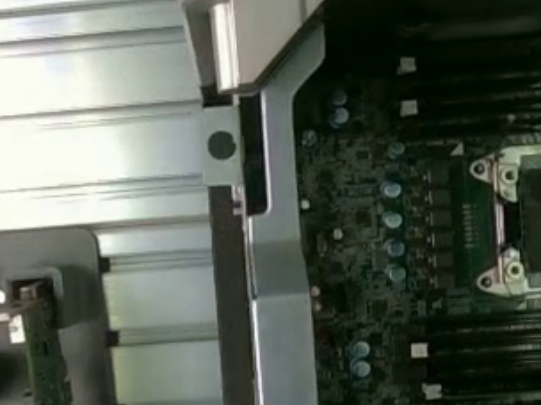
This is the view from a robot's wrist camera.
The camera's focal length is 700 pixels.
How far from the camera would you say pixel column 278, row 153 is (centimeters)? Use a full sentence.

The distance between the lens and pixel column 278, row 153 is 22.0 cm.

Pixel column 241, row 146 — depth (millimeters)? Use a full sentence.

The camera is separated from pixel column 241, row 146 by 220 mm.

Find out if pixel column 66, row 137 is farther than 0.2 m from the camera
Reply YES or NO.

YES.

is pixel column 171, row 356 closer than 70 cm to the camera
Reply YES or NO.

YES.

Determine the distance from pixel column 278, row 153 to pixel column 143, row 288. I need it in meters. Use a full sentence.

Measured point to point, pixel column 278, row 153 and pixel column 143, row 288 are 0.173 m apart.

